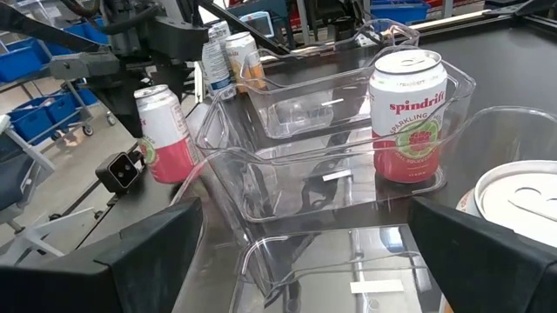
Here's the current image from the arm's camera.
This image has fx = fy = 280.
[request] Could you work out the distance between point (313, 138) and point (357, 112)?
1) 92 millimeters 2) 143 millimeters 3) 220 millimeters 4) 341 millimeters
[reply] 1
[request] Can you tell how far point (271, 15) is from the camera?
1) 563 millimeters 2) 1127 millimeters 3) 2256 millimeters
[reply] 3
[request] Along the viewing direction, how far away is point (52, 70)?
1) 145 millimeters 2) 80 millimeters 3) 479 millimeters 4) 263 millimeters
[reply] 4
[request] What's the straight distance from point (192, 124) over to point (271, 15)?
1) 924 millimeters 2) 2013 millimeters
[reply] 2
[request] For this image, determine the depth of point (357, 112).
1) 252 millimeters 2) 454 millimeters
[reply] 2
[request] Which object has the greater depth, point (37, 47) or point (535, 275)?
1) point (37, 47) 2) point (535, 275)
[reply] 1
